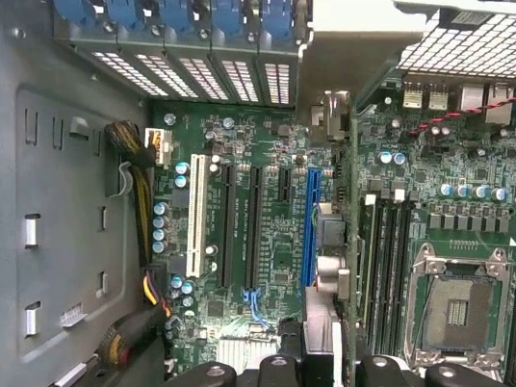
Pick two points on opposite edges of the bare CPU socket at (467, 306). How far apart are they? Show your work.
Real size ~ 7.6 cm
Edges: (410, 301), (506, 310)
Size in the image = sqrt((506 - 410)**2 + (310 - 301)**2) = 96 px
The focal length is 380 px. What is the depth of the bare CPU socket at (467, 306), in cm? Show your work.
Depth = focal length * real size / size in the image = 380 * 7.6 / 96 = 30.1 cm
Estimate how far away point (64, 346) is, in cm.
18.5
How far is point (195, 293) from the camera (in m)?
0.281
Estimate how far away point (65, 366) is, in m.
0.188
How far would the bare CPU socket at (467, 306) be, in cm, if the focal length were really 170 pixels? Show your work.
Depth = focal length * real size / size in the image = 170 * 7.6 / 96 = 13.5 cm
